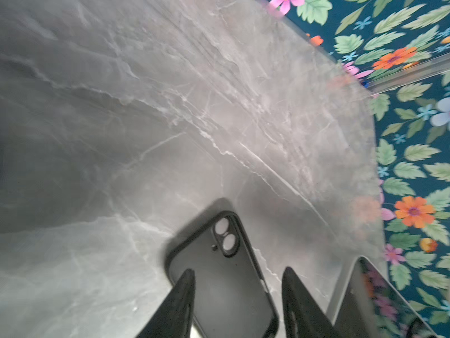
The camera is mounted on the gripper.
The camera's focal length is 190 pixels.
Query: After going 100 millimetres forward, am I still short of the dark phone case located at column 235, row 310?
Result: no
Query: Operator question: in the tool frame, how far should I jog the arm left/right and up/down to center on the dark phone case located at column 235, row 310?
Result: left by 3 millimetres and down by 113 millimetres
